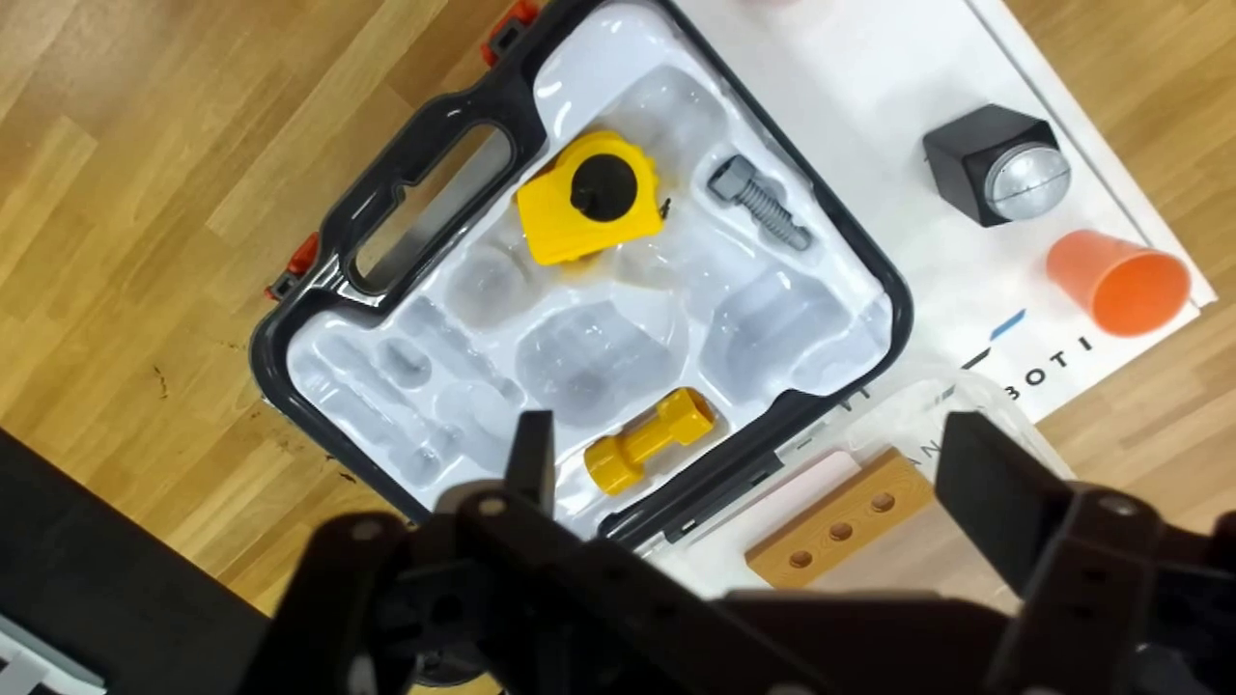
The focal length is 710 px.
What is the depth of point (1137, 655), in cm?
7.7
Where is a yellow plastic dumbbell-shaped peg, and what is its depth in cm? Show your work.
Location: (648, 441)
Opposite edges: (592, 478), (707, 402)
Apparent size = √((707 − 592)² + (478 − 402)²) = 138 px
Physical size ≈ 6.9 cm
Distance from the camera = focal length × physical size / apparent size = 710 × 6.9 / 138 = 35.5 cm
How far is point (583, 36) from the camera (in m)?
0.28
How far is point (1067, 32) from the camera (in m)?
0.42
